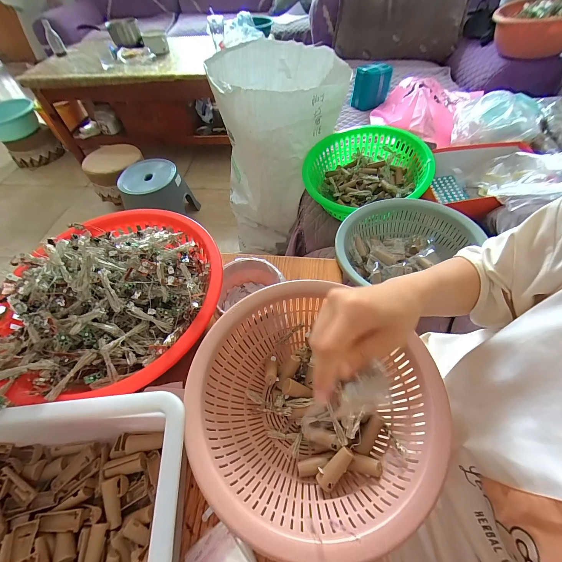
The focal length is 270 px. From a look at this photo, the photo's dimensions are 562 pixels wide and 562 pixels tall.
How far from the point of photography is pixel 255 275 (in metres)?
0.480

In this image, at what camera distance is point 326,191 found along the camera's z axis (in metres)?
0.791

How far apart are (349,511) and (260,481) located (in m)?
0.101

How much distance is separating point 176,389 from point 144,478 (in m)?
0.104

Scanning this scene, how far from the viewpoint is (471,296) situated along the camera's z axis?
30.7 centimetres

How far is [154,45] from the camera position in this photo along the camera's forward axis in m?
1.423

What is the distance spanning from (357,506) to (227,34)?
6.427ft

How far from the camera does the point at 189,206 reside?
142.8 cm

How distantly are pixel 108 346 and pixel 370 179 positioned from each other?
716 millimetres

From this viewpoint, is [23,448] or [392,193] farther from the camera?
[392,193]

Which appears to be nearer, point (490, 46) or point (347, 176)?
point (347, 176)

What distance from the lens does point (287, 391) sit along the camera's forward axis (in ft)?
1.190

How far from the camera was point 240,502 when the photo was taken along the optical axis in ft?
0.838

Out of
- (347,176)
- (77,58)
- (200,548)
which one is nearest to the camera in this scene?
(200,548)

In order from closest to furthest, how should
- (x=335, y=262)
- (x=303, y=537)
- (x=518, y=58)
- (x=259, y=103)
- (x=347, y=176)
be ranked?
(x=303, y=537) → (x=335, y=262) → (x=259, y=103) → (x=347, y=176) → (x=518, y=58)

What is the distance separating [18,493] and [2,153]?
221.4cm

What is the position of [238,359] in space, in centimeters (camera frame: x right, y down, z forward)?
(-6.2, 11.6, 39.2)

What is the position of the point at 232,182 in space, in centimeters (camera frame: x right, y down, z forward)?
(-19.0, -38.9, 105.2)

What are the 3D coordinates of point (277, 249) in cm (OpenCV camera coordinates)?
(-1.5, -13.3, 111.7)

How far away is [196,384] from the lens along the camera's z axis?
1.032ft

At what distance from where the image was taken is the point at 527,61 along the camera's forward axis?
1028 millimetres

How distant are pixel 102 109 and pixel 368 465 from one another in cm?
199.5

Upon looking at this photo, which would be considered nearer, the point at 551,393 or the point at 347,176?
the point at 551,393
